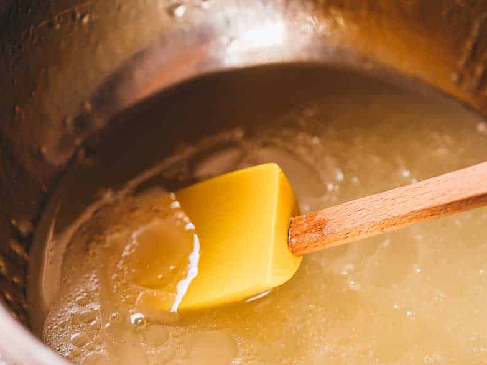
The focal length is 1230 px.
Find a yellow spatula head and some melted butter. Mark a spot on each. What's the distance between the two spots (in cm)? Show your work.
Yellow spatula head: pixel (240, 235), depth ≈ 27.3 cm
Melted butter: pixel (338, 298), depth ≈ 27.3 cm
Gap in the image plane ≈ 2.6 cm
Depth gap = 27.3 - 27.3 = 0.0 cm
Total distance = √(gap in the image plane² + depth gap²) = √(2.6² + 0.0²) = 2.6 cm
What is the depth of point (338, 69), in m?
0.318
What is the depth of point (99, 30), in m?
0.301
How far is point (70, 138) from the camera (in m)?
0.303
